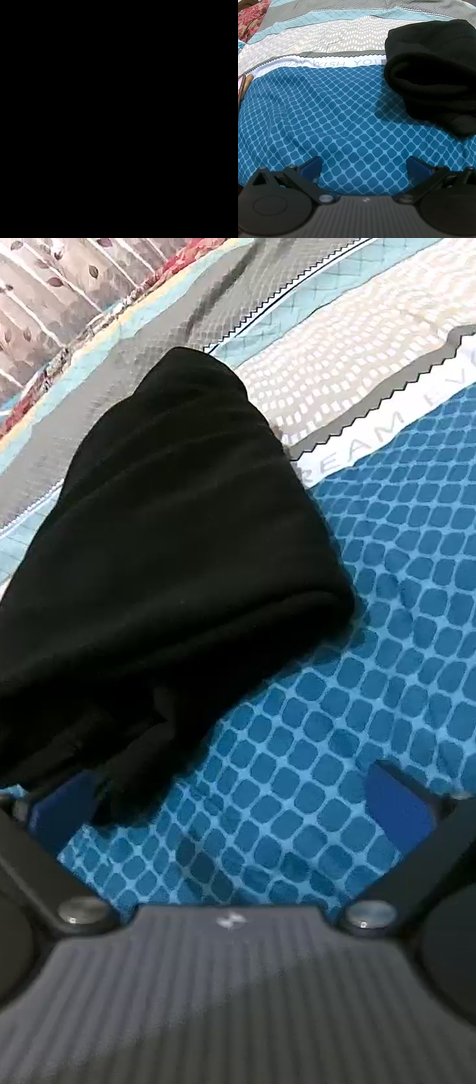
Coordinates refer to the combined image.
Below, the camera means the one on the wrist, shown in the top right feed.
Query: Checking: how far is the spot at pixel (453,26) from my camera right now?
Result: 14.5 cm.
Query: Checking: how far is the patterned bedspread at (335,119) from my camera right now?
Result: 17.2 cm.
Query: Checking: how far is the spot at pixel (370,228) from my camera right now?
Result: 3.9 cm.
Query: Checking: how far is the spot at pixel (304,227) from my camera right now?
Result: 3.8 cm.
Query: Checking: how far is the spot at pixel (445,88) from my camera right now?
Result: 11.5 cm.
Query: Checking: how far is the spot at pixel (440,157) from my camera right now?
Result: 13.4 cm.
